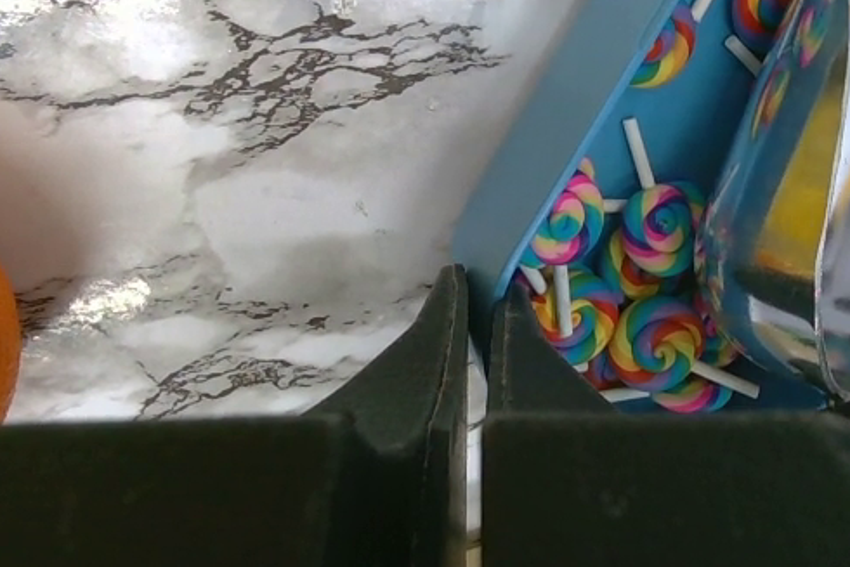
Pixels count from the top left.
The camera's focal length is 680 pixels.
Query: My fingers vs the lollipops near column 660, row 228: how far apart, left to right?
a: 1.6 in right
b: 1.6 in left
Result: a: 1.6 in right
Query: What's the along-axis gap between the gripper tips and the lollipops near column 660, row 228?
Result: 0.9 in
